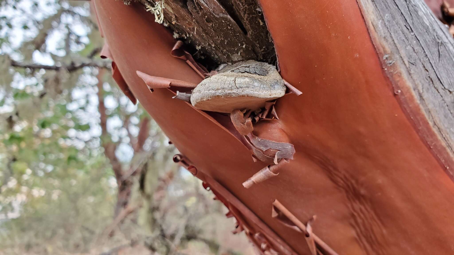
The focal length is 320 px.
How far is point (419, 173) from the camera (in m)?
0.276
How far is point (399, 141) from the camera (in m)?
0.269
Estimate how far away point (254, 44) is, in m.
0.310
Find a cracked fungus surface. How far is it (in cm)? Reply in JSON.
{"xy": [240, 85], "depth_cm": 23.7}
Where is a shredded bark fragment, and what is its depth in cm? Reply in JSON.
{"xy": [163, 81], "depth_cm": 28.7}
